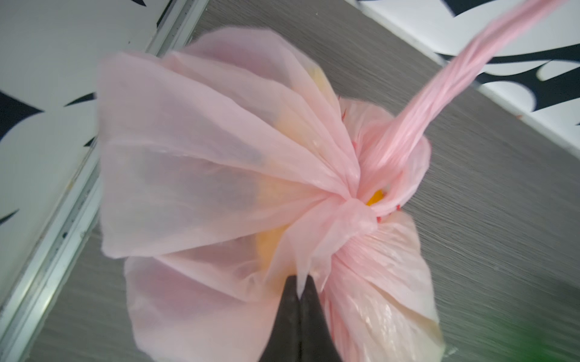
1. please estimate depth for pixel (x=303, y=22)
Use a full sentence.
Along the camera's viewing axis, pixel (x=303, y=22) is 247 mm out.
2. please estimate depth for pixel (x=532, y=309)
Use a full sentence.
Along the camera's viewing axis, pixel (x=532, y=309) is 294 mm out.
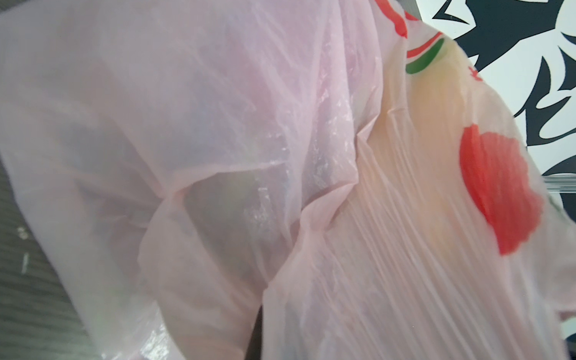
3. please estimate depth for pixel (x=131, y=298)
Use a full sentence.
Along the camera's viewing axis, pixel (x=131, y=298) is 116 mm out.
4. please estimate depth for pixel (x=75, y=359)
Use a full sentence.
Along the camera's viewing axis, pixel (x=75, y=359) is 107 mm out.
